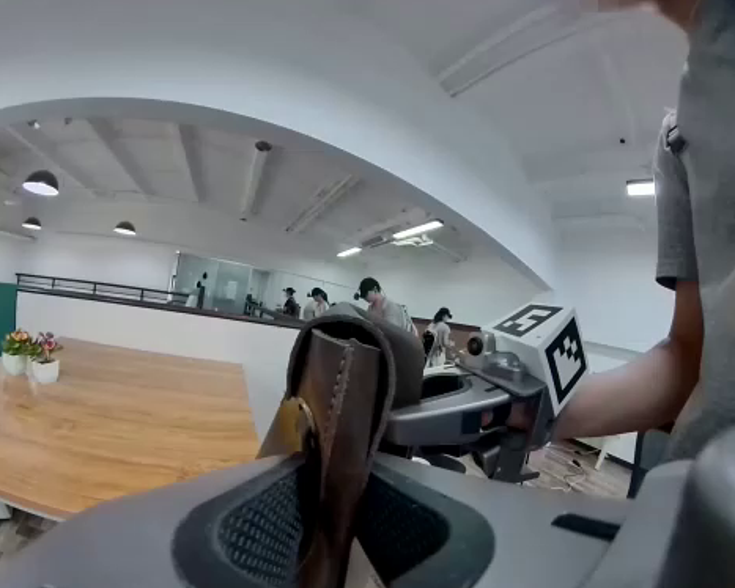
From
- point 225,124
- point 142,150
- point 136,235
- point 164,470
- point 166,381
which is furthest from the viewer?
point 136,235

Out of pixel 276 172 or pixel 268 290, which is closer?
pixel 276 172

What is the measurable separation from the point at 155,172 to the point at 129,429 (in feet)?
19.12

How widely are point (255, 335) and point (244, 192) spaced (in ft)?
15.84

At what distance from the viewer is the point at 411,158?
5.955ft

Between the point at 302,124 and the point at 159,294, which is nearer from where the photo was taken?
the point at 302,124

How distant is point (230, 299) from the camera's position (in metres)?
5.22

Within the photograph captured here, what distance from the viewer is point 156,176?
3.72 m

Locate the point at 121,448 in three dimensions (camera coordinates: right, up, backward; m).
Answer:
(-0.477, -0.293, -0.249)

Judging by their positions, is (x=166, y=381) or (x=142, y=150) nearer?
(x=166, y=381)

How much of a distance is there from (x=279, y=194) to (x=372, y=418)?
216.90 inches

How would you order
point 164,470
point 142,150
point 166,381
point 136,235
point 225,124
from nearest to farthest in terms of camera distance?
1. point 164,470
2. point 166,381
3. point 225,124
4. point 142,150
5. point 136,235

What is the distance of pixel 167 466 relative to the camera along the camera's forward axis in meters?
0.27

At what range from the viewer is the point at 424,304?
536.8cm

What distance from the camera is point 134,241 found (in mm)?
4061

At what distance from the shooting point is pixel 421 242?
4.58 m

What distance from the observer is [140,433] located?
321mm

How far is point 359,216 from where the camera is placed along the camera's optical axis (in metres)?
5.25

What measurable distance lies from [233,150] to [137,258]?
3574 millimetres

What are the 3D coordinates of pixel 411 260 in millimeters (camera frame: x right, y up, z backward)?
(1082, 836, -5914)

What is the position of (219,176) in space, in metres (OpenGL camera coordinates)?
(-2.965, 2.588, -4.214)

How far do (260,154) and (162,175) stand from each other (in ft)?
8.31

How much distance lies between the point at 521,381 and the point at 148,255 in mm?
6768
